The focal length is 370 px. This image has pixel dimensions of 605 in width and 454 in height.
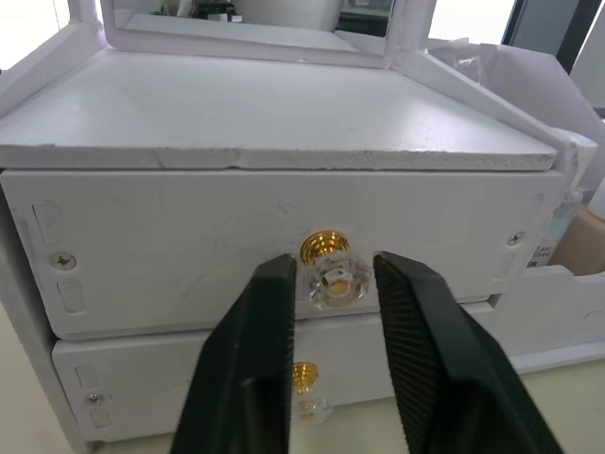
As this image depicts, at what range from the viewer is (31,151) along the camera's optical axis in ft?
0.253

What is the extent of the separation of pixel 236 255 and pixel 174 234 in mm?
18

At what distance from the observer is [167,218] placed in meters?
0.093

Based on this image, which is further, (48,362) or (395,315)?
(48,362)

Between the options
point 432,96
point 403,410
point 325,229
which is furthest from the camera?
point 432,96

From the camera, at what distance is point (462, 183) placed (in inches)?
4.19

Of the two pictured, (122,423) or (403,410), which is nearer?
(403,410)

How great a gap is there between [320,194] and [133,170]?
0.046m

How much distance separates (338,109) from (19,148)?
0.298 feet

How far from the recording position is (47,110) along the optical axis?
0.095m

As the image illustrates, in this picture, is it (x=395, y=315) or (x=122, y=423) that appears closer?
(x=395, y=315)

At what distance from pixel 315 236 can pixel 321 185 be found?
0.049ft

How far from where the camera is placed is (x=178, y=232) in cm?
9.5

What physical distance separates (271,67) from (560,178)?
12.8 centimetres

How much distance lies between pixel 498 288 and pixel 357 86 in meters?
0.101

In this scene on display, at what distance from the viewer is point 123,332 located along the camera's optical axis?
0.110 metres

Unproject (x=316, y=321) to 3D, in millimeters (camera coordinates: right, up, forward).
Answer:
(4, -32, 123)

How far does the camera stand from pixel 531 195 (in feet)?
0.378

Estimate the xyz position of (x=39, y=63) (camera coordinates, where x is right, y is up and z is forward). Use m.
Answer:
(-0.078, 0.048, 0.109)

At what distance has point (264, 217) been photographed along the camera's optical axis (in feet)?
0.322

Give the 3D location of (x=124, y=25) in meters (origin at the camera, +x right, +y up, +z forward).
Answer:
(-0.085, 0.094, 0.174)

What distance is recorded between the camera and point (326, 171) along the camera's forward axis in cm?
9.6

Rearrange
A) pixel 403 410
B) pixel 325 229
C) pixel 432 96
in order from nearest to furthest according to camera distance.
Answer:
1. pixel 403 410
2. pixel 325 229
3. pixel 432 96
